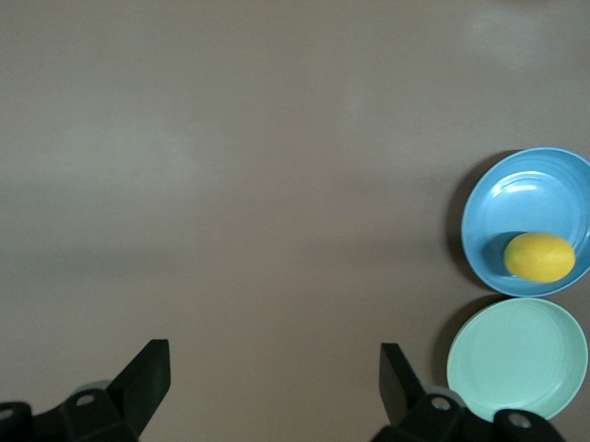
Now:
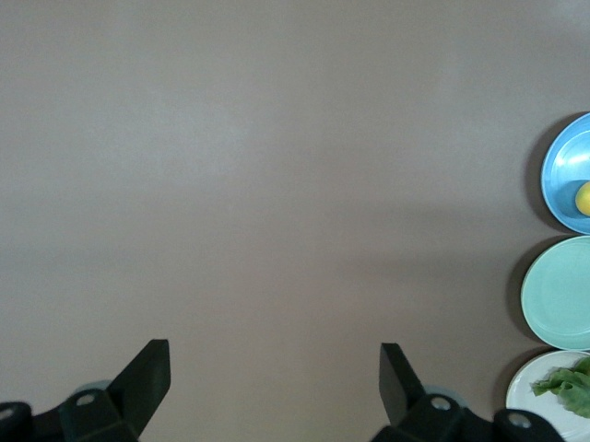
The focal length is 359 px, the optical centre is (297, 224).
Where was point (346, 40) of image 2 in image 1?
[213, 71]
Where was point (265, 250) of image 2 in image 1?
[135, 332]
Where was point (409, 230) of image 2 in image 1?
[311, 299]
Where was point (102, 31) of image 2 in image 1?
out of view
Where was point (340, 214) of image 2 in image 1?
[224, 284]
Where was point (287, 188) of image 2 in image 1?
[155, 256]
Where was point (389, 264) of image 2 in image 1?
[289, 340]
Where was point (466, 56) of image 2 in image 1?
[365, 86]
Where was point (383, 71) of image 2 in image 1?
[262, 107]
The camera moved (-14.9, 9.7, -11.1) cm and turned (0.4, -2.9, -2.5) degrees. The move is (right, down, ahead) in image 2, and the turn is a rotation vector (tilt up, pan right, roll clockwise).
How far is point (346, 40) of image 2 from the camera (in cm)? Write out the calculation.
Same point in image 1: (213, 71)
Lens distortion: small
Corrected for the turn = (213, 71) rotated by (-0.4, 2.9, 2.5) degrees = (239, 72)
Shift in x = 239 - 346 = -107 px
Pixels from centre = 239 - 297 = -58 px
Depth = (focal length * move right - pixels from centre * move ahead) / shift = (359 * (-14.9) - (-58) * (-11.1)) / (-107) = (-5349.1 - 643.8) / (-107) = -5992.9 / (-107) = 56.0 cm
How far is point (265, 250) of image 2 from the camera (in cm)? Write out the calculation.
Same point in image 1: (135, 332)
Lens distortion: small
Corrected for the turn = (135, 332) rotated by (-0.4, 2.9, 2.5) degrees = (152, 326)
Shift in x = 152 - 265 = -113 px
Pixels from centre = 152 - 297 = -145 px
Depth = (focal length * move right - pixels from centre * move ahead) / shift = (359 * (-14.9) - (-145) * (-11.1)) / (-113) = (-5349.1 - 1609.5) / (-113) = -6958.6 / (-113) = 61.6 cm
